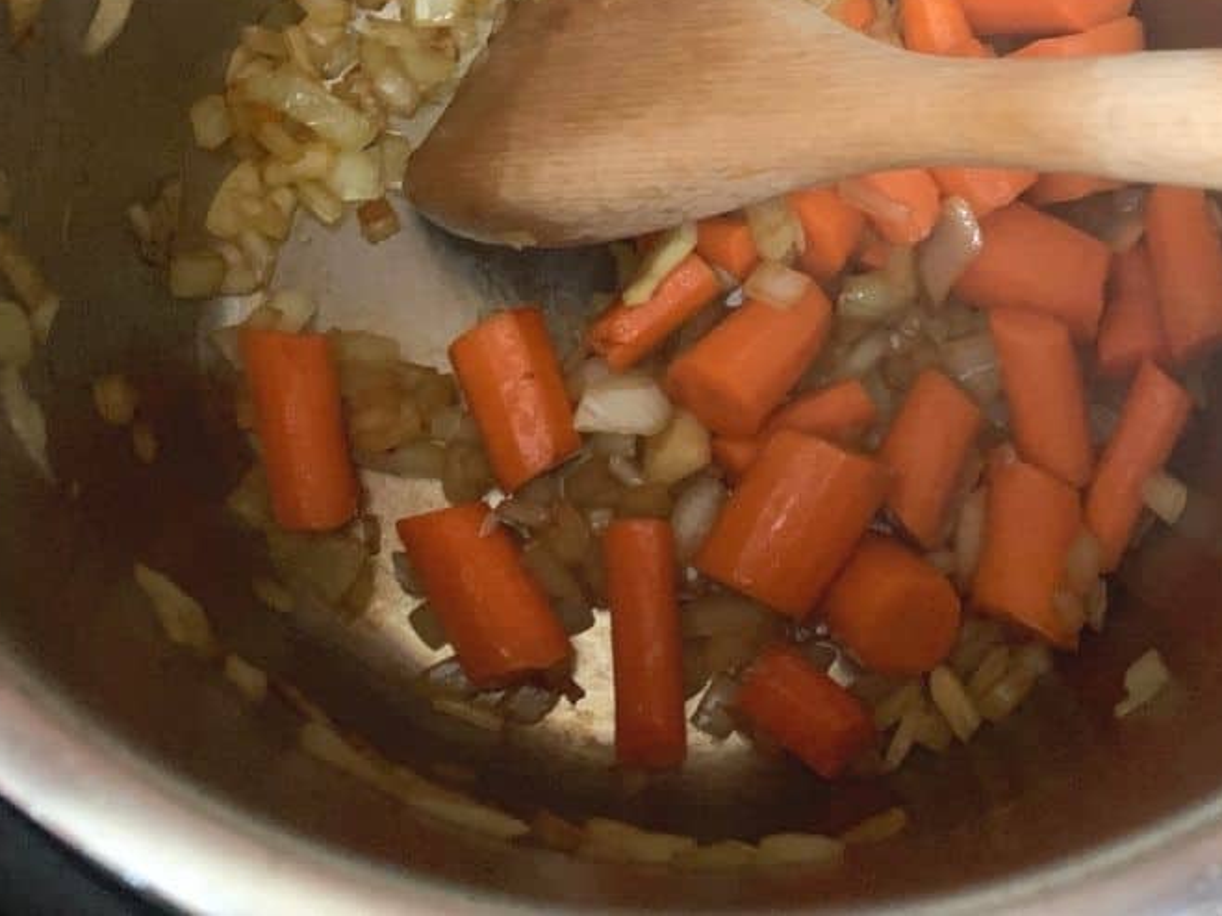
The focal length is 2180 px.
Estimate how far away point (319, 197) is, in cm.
35.8
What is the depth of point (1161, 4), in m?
0.349
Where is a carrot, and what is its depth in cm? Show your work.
Pixel: (646, 642)
Edges: (638, 520), (653, 768)
Size in pixels = sqrt((653 - 638)**2 + (768 - 520)**2) = 248 px
Actual size ~ 3.7 cm
Distance from the camera = focal length * actual size / size in pixels = 2180 * 3.7 / 248 = 32.5 cm
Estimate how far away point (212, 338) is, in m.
0.346
